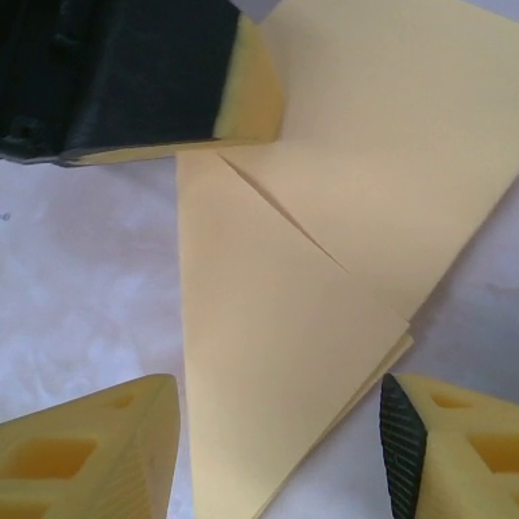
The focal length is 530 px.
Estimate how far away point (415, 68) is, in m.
0.18
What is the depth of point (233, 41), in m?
0.14
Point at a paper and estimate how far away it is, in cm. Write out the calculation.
Position in the image: (425, 97)
Opposite edges: (267, 19), (501, 193)
Size in pixels = √((501 − 267)² + (193 − 19)²) = 292 px
True size ≈ 10.4 cm
Depth = focal length × true size ÷ size in pixels = 530 × 10.4 ÷ 292 = 18.9 cm
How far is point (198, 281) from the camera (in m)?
0.17
